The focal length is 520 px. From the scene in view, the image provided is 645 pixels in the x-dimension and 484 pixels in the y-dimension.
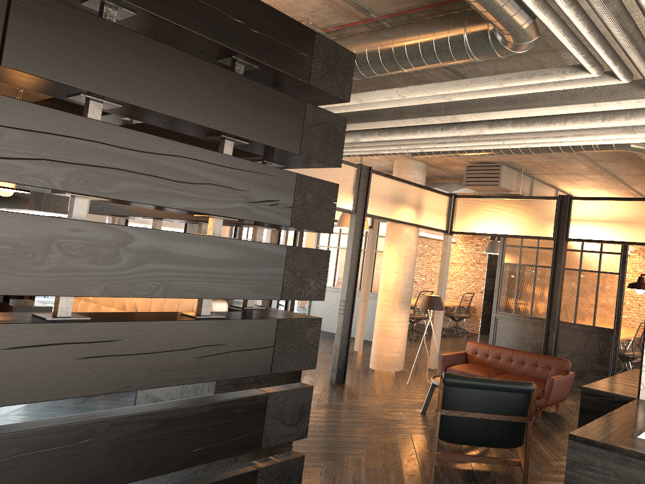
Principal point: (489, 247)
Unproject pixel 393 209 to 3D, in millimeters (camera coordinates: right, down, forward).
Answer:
(-1306, -516, 7169)

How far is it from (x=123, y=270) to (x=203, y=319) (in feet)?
1.36

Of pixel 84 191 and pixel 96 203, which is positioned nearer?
pixel 84 191

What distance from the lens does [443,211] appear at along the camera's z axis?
8.13 meters

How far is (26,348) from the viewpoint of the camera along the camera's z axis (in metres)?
1.87

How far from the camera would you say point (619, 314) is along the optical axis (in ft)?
25.4

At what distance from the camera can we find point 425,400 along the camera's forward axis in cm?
560

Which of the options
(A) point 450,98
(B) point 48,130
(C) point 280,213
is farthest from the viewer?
(A) point 450,98

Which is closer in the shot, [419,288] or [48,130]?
[48,130]

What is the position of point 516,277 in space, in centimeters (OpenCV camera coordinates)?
(47, 51, 874)

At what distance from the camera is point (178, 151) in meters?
2.26

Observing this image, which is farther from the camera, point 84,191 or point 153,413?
point 153,413

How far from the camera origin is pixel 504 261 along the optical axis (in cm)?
890

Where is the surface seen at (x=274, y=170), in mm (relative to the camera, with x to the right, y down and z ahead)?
(-1089, -390, 2659)

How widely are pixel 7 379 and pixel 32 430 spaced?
0.22m

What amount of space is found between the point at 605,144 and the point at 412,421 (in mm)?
3260

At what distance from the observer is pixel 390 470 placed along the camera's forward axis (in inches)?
156

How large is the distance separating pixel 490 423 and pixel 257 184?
7.87ft

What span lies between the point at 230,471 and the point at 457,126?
2.98 meters

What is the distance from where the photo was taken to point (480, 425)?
3.92 meters

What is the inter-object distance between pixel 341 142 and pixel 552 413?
172 inches

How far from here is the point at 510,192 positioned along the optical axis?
7.53 meters

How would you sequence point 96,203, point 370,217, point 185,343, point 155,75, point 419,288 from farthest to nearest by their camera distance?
point 419,288
point 370,217
point 96,203
point 185,343
point 155,75
